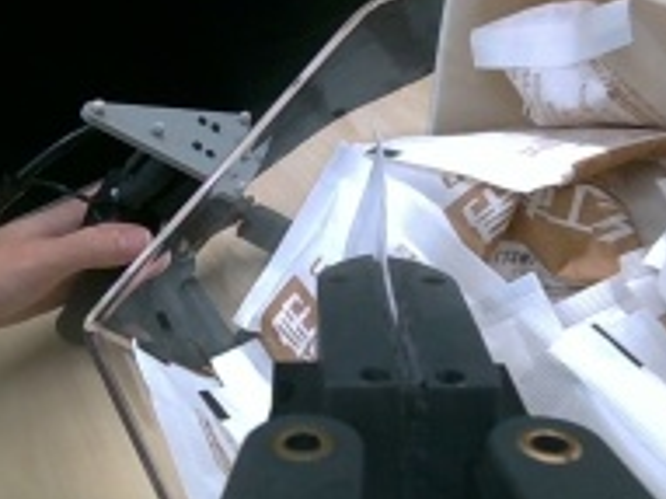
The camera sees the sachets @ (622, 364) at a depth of 11.4 centimetres.
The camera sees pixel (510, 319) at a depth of 12.6 centimetres.
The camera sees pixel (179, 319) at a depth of 17.9 centimetres.
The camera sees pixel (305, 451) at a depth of 7.2 centimetres.
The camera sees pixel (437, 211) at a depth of 15.3 centimetres.
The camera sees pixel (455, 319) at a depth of 9.4 centimetres.
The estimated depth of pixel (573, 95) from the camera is 16.0 centimetres.
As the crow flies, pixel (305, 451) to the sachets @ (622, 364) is 6.3 centimetres.
